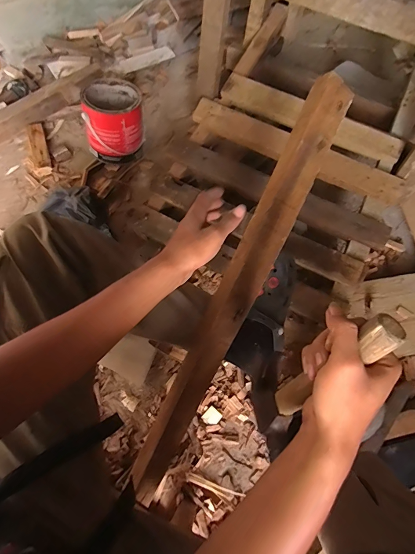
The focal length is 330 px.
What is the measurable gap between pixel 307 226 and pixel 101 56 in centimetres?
89.6

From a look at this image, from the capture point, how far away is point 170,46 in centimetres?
113.5

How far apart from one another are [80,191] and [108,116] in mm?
215

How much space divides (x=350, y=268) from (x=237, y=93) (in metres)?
0.508

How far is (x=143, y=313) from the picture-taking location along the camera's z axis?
0.397 meters

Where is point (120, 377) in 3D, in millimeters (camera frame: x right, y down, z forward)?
(-198, 227, 754)

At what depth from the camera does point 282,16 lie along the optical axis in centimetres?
85.9

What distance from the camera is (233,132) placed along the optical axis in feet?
2.695

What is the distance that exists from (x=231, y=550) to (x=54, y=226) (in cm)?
43.4

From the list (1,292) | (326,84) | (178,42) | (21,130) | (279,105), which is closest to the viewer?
(1,292)

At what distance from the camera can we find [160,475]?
1.922 feet

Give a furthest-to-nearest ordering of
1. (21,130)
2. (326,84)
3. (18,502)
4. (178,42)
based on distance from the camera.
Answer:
(178,42) > (21,130) > (326,84) > (18,502)

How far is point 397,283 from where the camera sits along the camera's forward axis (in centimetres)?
81.3

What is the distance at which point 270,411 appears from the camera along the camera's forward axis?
39.7cm

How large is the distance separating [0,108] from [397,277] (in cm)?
117.5

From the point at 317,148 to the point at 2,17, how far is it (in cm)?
113.6

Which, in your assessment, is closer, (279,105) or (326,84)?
(326,84)

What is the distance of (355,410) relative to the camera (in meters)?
0.265

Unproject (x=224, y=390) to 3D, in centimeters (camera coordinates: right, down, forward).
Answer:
(3.8, 25.2, 73.8)

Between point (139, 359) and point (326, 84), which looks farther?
point (139, 359)

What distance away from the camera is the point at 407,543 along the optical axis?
0.367 metres

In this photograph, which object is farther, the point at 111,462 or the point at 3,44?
the point at 3,44

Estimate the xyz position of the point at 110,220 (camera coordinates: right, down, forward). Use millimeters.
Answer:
(-262, -151, 896)
